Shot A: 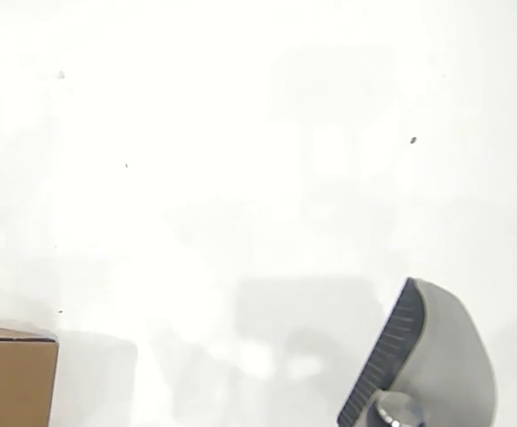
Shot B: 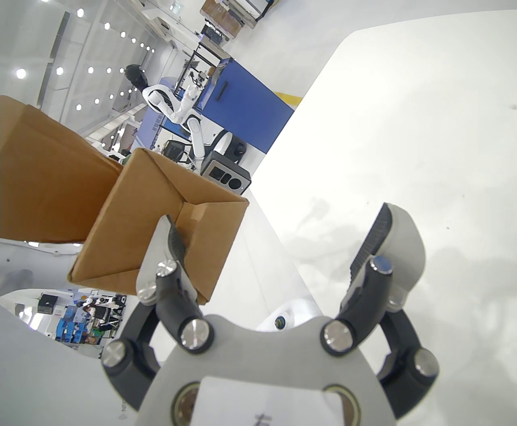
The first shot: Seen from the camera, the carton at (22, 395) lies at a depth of 8.7 inches.
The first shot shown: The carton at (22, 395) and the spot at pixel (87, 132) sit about 7.4 inches from each other.
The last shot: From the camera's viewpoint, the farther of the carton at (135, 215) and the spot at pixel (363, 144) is the spot at pixel (363, 144).
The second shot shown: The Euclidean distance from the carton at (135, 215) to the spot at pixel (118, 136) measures 274.1 inches.
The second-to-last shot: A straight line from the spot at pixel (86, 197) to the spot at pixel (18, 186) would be 2.6 inches long.
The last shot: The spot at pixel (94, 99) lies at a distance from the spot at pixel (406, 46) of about 289.2 inches.
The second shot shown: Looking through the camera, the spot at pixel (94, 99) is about 196.7 inches away.
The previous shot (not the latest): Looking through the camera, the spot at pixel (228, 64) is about 11.5 inches away.
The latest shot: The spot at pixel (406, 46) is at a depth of 15.7 inches.
